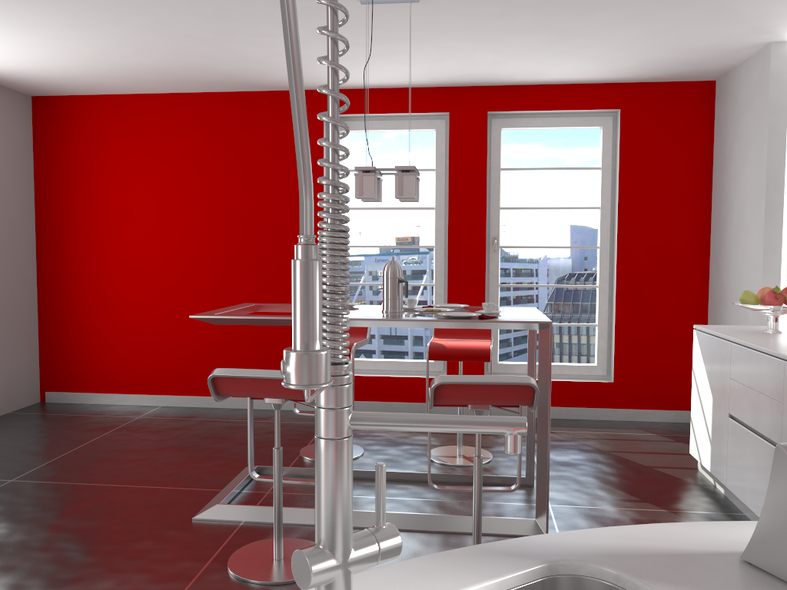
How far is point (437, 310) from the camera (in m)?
3.477
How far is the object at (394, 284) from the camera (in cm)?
351.1
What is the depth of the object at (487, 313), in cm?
341.2
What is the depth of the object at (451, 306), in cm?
376.5
